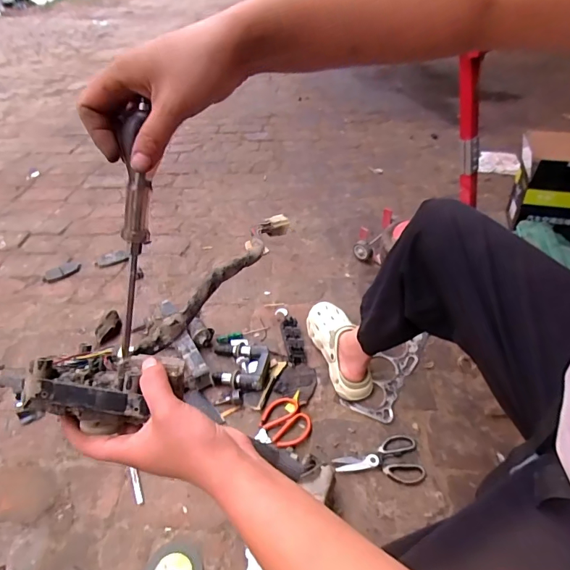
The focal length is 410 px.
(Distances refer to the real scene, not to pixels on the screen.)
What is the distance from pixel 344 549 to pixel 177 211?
1.506 metres

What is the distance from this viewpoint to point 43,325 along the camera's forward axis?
1198mm

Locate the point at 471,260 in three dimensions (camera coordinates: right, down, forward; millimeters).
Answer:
(279, -38, 615)

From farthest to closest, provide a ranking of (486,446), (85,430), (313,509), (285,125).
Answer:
1. (285,125)
2. (486,446)
3. (85,430)
4. (313,509)

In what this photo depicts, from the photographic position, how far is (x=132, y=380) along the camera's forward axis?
0.342 metres

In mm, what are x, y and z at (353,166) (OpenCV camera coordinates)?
(309, -538, 1844)

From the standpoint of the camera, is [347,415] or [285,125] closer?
[347,415]

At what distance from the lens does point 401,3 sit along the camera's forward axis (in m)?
0.308

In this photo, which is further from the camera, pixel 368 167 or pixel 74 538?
pixel 368 167

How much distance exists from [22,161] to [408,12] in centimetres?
218.3

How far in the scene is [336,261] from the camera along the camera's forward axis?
4.507 feet

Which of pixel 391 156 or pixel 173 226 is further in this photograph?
pixel 391 156

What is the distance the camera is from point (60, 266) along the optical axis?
1.331 m

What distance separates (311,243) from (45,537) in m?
1.044

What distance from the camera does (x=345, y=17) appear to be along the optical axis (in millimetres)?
307

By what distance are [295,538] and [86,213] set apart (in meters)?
1.559

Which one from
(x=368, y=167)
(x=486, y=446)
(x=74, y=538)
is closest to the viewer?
(x=74, y=538)

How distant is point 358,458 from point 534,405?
1.425 feet

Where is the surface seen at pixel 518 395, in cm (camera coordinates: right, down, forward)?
(30.9, 14.4, 55.2)

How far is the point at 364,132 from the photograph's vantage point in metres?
2.200

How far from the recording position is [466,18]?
311 millimetres

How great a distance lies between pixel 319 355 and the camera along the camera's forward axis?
1.089 meters

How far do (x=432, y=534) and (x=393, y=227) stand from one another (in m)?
1.035
